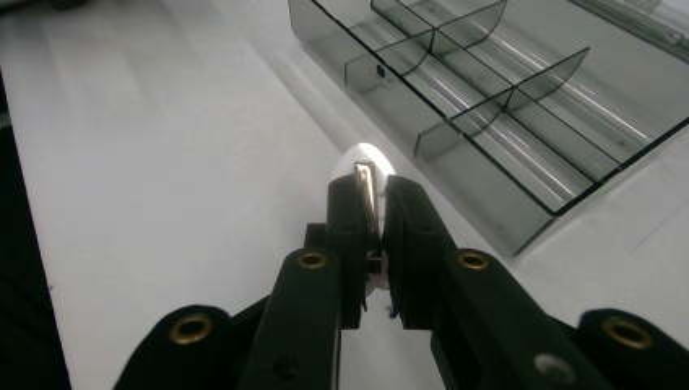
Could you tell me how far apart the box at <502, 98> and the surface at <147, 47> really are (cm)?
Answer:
About 22.1 cm.
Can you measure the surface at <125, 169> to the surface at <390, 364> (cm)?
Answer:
About 15.5 cm.
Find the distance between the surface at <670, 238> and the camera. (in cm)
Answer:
About 15.4 cm.
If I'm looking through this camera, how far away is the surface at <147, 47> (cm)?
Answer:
About 23.1 cm.
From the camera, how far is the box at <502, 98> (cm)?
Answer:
About 17.2 cm.
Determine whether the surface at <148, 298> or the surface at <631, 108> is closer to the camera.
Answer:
The surface at <148, 298>.
